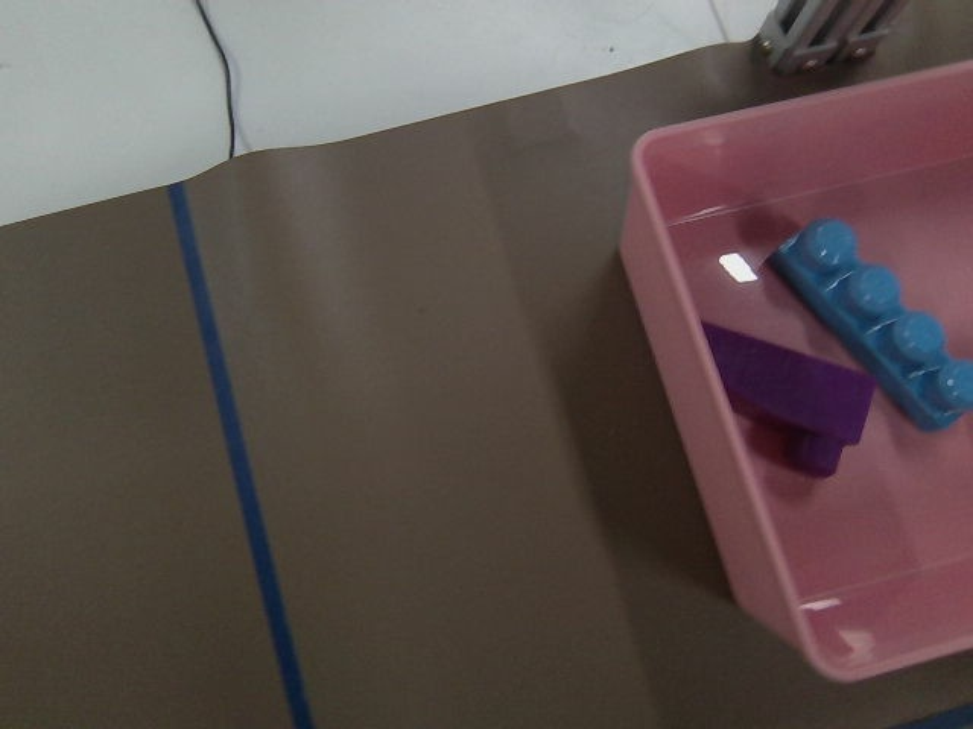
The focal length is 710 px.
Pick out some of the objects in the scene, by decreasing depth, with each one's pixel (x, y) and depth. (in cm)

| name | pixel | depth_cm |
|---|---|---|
| pink plastic bin | [867, 568] | 37.0 |
| blue toy brick | [905, 351] | 36.4 |
| purple toy brick | [824, 406] | 36.3 |

